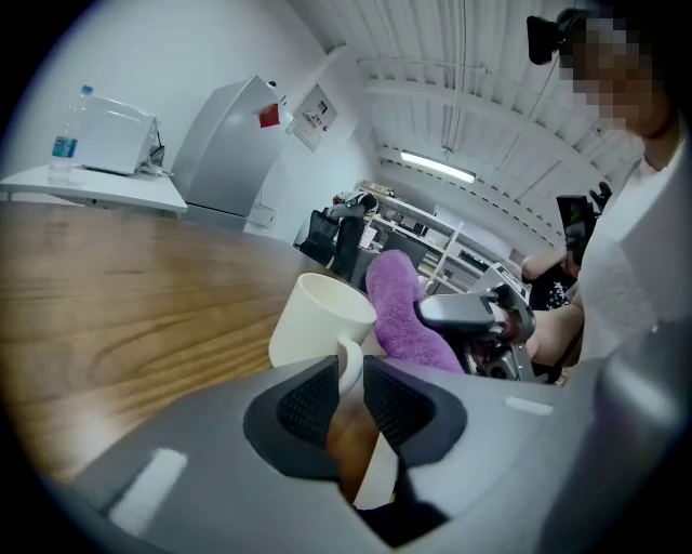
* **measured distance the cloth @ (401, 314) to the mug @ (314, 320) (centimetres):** 7
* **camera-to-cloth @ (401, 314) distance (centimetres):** 12
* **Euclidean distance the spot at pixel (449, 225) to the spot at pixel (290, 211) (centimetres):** 255
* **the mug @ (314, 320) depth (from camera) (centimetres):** 13
